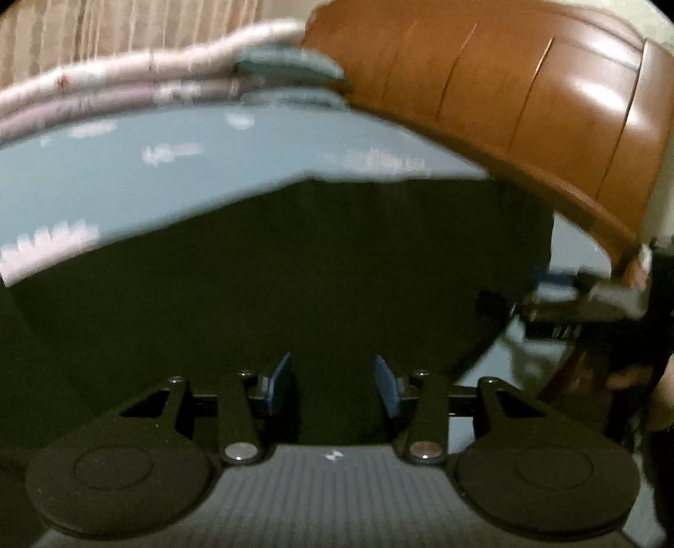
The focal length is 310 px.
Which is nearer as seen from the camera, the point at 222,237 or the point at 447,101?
the point at 222,237

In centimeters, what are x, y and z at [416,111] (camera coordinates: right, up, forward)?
(26.8, 55.2, 86.7)

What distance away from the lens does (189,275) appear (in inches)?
8.29

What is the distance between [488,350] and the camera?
0.715 feet

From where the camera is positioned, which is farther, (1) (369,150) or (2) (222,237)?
(1) (369,150)

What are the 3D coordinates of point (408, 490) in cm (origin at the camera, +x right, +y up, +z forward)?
(1.4, -3.9, 4.9)

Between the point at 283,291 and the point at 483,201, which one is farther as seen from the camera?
the point at 483,201

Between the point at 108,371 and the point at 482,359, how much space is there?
25.0 cm

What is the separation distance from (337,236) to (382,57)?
1.044m

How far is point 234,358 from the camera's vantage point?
0.171 m

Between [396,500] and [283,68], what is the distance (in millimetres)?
1207

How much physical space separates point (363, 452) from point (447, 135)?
0.909 metres

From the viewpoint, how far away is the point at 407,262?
28.0cm

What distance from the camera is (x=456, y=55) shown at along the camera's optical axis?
0.705 meters

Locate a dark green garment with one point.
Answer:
(274, 269)

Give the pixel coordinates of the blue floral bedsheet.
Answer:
[126,168]

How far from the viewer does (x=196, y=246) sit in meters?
0.234

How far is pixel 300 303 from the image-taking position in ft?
0.710

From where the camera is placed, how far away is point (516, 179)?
2.099 feet

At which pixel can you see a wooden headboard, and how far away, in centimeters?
(505,92), 61.1 centimeters
